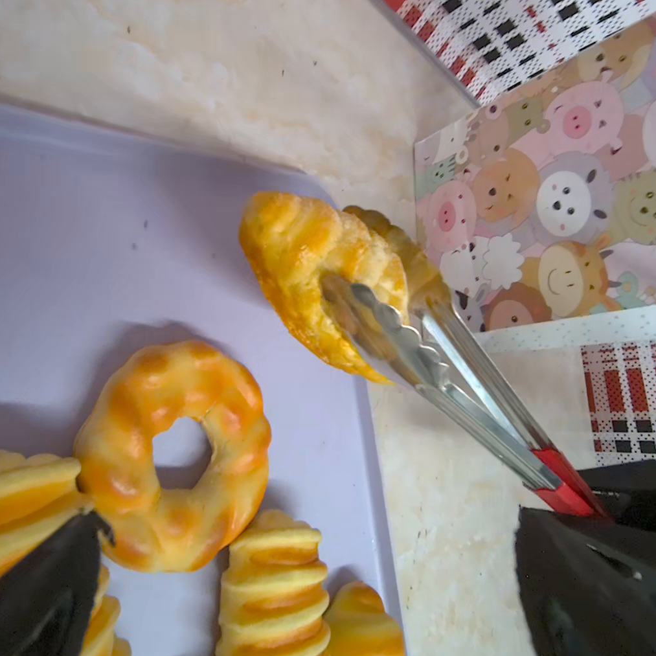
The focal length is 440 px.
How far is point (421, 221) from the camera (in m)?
0.453
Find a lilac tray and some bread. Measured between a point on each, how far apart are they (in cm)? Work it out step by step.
Lilac tray: pixel (63, 255), depth ~ 21.9 cm
Bread: pixel (275, 633), depth ~ 21.5 cm
Offset across the image ~ 20.4 cm
Depth offset = 21.9 - 21.5 = 0.4 cm
Distance = sqrt(offset across the image**2 + depth offset**2) = sqrt(20.4**2 + 0.4**2) = 20.4 cm
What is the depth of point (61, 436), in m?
0.203
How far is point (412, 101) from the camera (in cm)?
50.4
